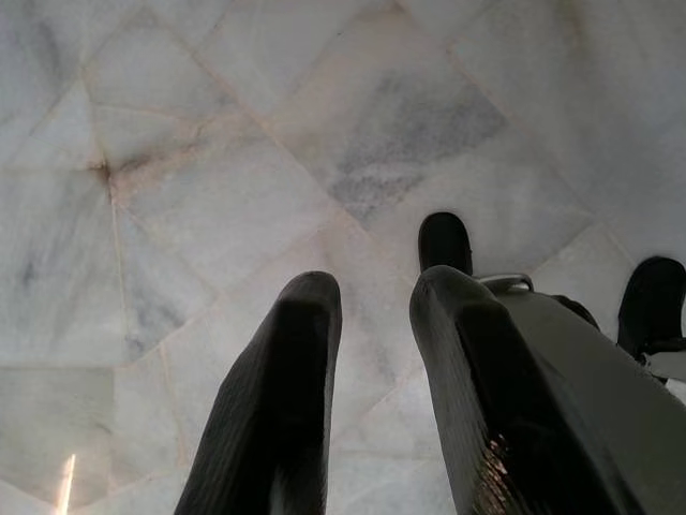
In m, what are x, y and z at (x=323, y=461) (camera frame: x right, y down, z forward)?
(-0.004, 0.033, 0.071)

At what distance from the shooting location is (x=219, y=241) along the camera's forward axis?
0.679 metres

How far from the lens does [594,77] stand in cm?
59.9

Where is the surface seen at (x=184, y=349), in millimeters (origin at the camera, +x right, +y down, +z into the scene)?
(-262, 150, 707)

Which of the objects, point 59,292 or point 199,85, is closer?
point 199,85

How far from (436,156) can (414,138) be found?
0.134 ft

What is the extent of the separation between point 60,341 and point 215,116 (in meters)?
0.461

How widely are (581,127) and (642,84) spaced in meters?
0.096

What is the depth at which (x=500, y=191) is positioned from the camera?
0.626 m

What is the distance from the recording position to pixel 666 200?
60.4cm

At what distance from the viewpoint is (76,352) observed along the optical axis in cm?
72.9

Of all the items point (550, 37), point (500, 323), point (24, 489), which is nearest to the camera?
point (500, 323)

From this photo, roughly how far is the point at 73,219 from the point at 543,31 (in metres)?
0.766

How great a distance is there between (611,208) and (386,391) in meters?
0.421

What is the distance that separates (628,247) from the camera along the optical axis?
616mm

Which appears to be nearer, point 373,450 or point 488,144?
point 488,144

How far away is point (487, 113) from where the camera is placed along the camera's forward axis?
2.023ft

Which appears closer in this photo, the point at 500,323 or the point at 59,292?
the point at 500,323

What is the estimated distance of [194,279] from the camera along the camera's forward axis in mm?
691

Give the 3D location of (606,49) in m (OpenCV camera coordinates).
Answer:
(0.357, -0.285, 0.594)

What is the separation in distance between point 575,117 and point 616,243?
187mm

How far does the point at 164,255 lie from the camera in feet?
2.271

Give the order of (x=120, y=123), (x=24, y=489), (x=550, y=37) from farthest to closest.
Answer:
(x=24, y=489) > (x=120, y=123) > (x=550, y=37)
